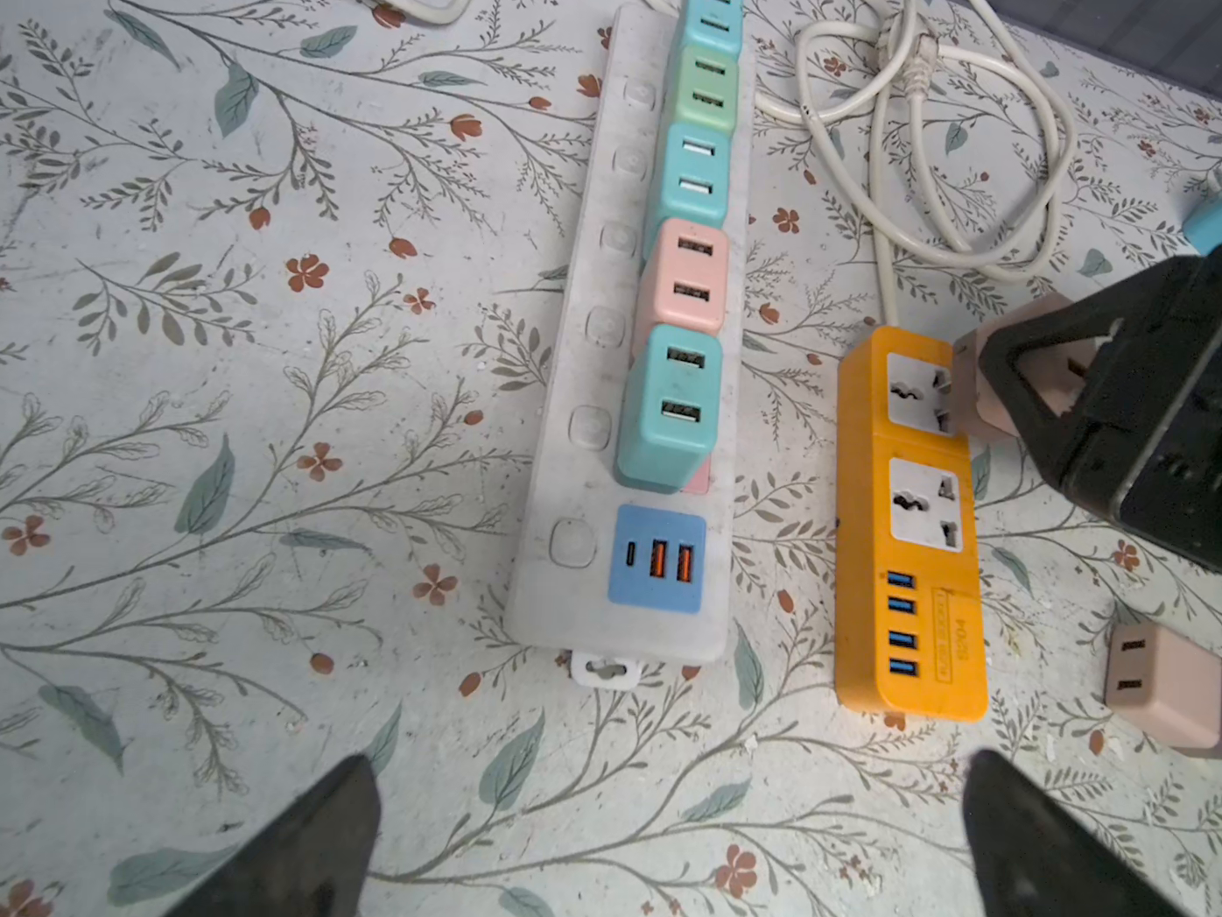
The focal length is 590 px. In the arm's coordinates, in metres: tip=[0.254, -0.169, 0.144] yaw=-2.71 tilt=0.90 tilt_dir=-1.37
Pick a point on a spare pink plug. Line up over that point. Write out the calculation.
Spare pink plug: at (1175, 689)
Where the gripper would land: (570, 745)
Offset right in the picture ~ 0.258 m
Offset up in the picture ~ 0.017 m
Picture right, in the arm's axes = (cos(yaw), sin(yaw)) = (cos(-2.71), sin(-2.71)) = (-0.908, -0.418)
Picture up, in the arm's axes = (-sin(yaw), cos(yaw)) = (0.418, -0.908)
Move = offset right * picture right + offset up * picture up = 0.258 * (-0.908, -0.418) + 0.017 * (0.418, -0.908) = (-0.227, -0.123) m
New position = tip + move = (0.254, -0.169) + (-0.227, -0.123) = (0.027, -0.292) m
Length of the move = sqrt((-0.227)**2 + (-0.123)**2) = 0.258 m
Lined up before the move (within 0.02 m)? 0.258 >= 0.02, so no
